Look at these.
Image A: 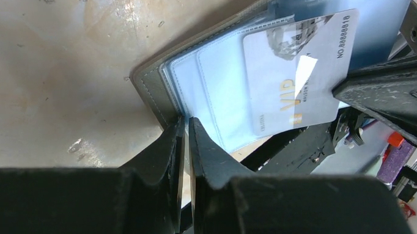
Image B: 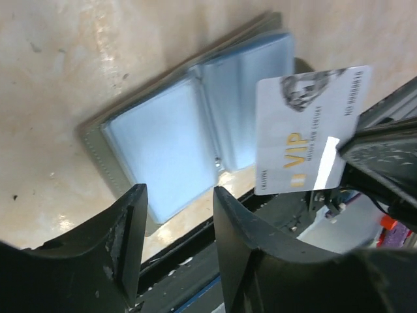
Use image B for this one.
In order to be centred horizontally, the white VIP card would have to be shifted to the left.
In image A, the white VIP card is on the right.
